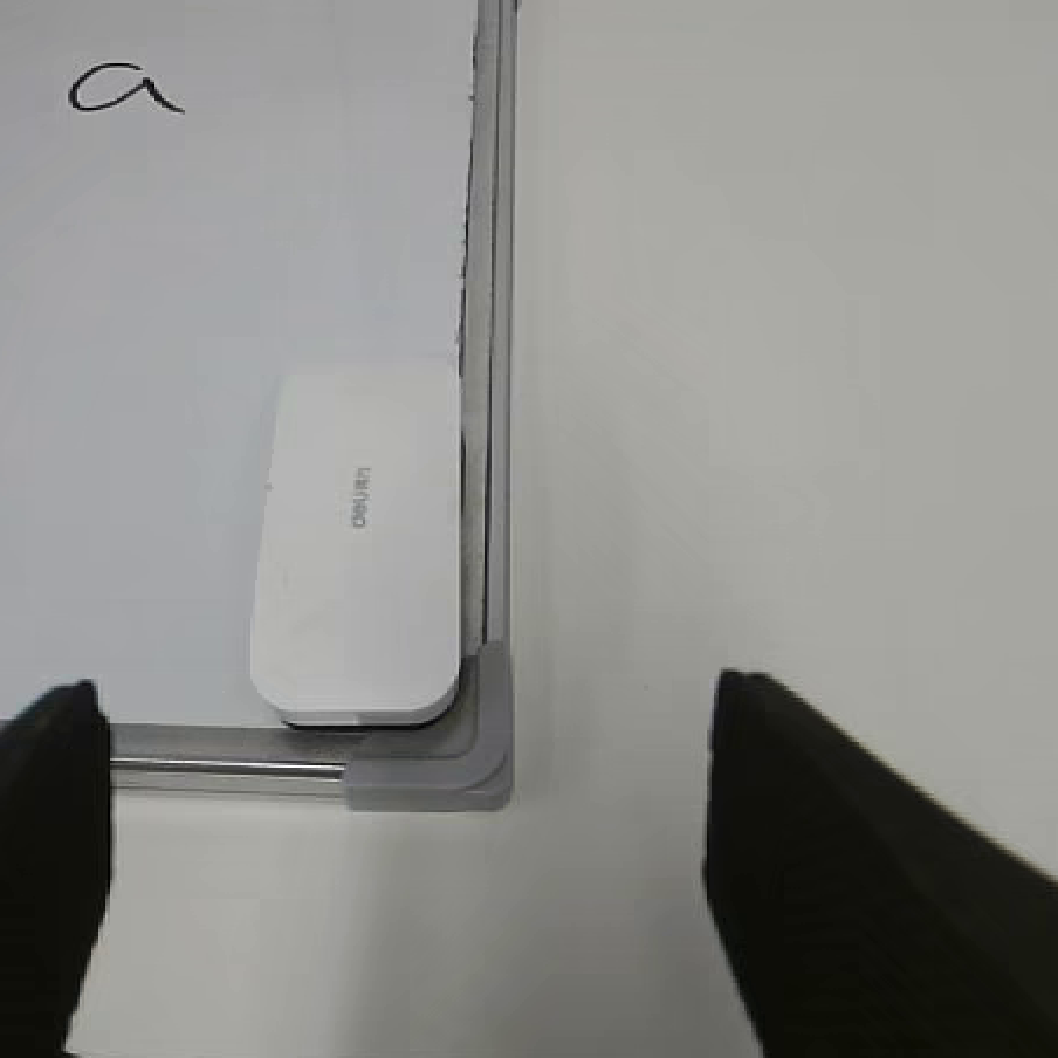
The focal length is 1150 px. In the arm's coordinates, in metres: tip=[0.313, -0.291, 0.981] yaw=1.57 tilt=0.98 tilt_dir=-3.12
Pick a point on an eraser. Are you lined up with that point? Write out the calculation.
Eraser: pixel (359, 546)
Spot straight below the gripper: (420, 1048)
Gap right in the picture ≈ -0.016 m
Gap up in the picture ≈ 0.136 m
Picture right, in the arm's axes = (cos(yaw), sin(yaw)) = (cos(1.57), sin(1.57)) = (0.001, 1.000)
Picture up, in the arm's axes = (-sin(yaw), cos(yaw)) = (-1.000, 0.001)
Move = gap right × picture right + gap up × picture up = -0.016 × (0.001, 1.000) + 0.136 × (-1.000, 0.001) = (-0.136, -0.016) m
Goal = tip + move = (0.313, -0.291) + (-0.136, -0.016) = (0.177, -0.307) m
Distance to move = √((-0.136)² + (-0.016)²) = 0.137 m
Lined up (within 0.02 m)? 0.137 ≥ 0.02, so no
